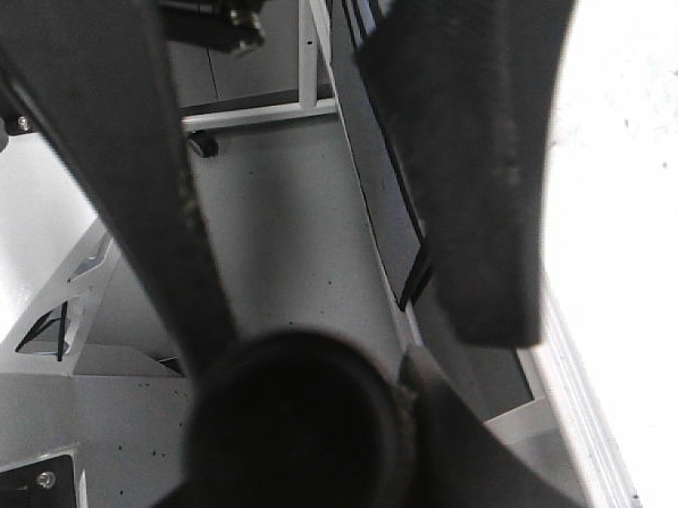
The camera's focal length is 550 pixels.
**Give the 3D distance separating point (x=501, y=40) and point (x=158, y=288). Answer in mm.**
Approximately 59 mm

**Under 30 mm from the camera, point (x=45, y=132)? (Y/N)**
N

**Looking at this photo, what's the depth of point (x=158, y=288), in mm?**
Approximately 71 mm

